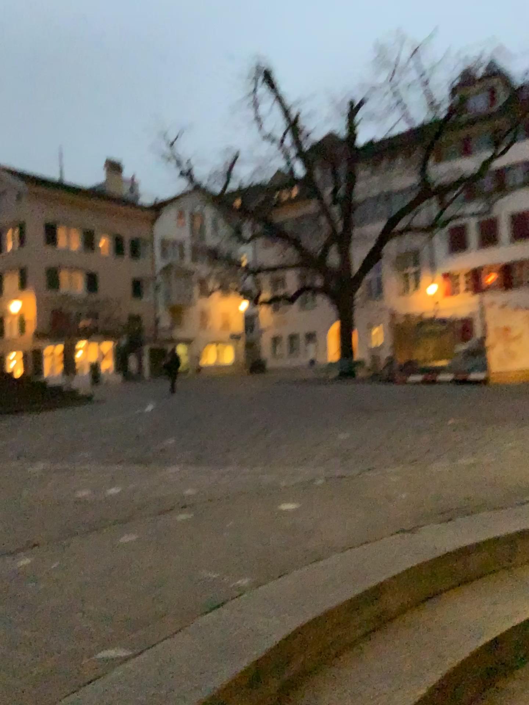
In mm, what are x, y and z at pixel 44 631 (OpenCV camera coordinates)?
(-678, 885, 1821)

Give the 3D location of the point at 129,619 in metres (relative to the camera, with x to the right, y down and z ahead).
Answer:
(-0.42, 0.87, 1.86)

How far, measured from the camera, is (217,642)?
65.4 inches

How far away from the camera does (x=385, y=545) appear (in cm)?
252

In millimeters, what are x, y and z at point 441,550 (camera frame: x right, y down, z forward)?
(741, 860, 2455)

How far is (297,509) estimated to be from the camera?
3.38 metres

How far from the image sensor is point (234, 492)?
403 cm

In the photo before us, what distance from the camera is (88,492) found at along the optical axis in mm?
4094

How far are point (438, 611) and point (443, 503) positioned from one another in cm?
107

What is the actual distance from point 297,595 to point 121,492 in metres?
2.34

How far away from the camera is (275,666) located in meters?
1.57

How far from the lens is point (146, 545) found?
2771mm

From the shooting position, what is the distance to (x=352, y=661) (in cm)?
179

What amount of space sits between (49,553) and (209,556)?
0.83m

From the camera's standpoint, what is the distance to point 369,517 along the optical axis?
302 centimetres
